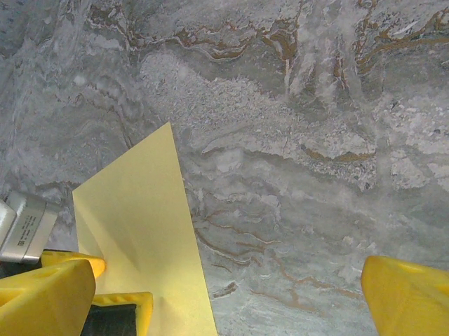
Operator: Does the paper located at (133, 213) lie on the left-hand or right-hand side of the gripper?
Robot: Left
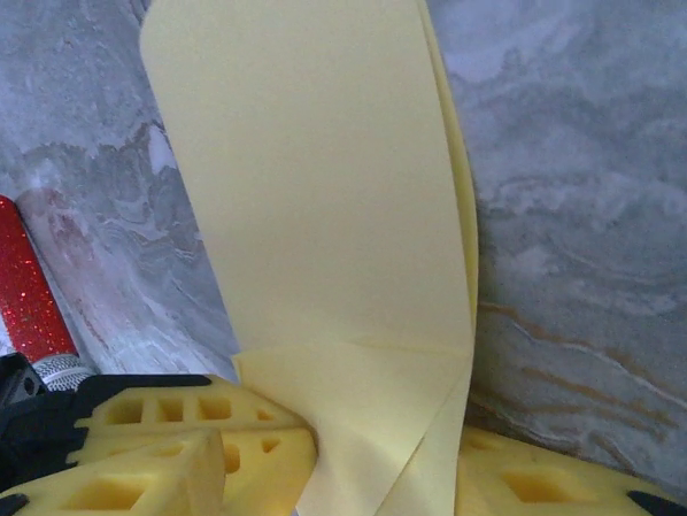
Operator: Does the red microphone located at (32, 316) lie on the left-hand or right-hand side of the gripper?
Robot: Left
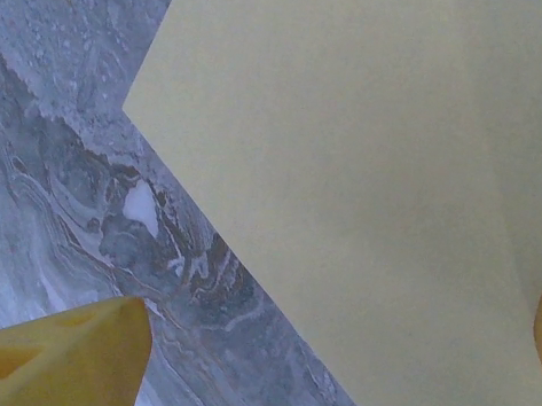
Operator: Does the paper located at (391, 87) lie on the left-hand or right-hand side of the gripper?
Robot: Right
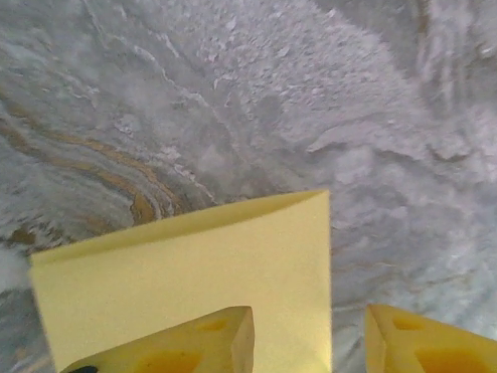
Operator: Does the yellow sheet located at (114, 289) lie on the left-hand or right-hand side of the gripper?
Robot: Left
